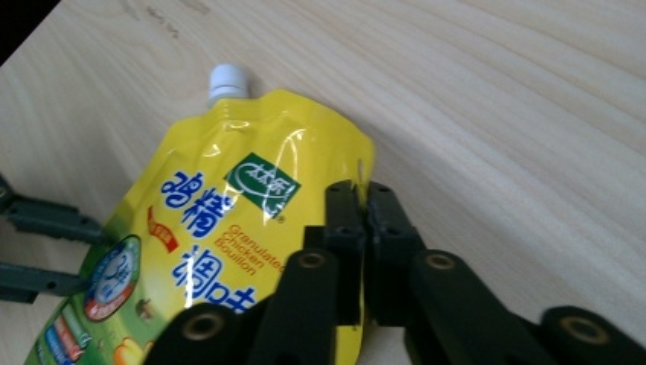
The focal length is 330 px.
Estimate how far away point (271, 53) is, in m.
0.19
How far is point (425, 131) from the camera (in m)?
0.14
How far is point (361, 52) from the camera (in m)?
0.17
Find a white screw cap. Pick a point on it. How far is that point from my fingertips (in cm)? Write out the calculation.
Where the fingertips would meet: at (348, 207), depth ≈ 11.2 cm
White screw cap: at (229, 81), depth ≈ 17.0 cm
Ahead = object depth - fingertip depth = 17.0 - 11.2 = 5.8 cm
Right of the fingertips ≈ -5.7 cm
Down from the fingertips ≈ -6.1 cm
Total distance = sqrt(ahead^2 + right^2 + down^2) = sqrt(5.8^2 + (-5.7)^2 + (-6.1)^2) = 10.2 cm
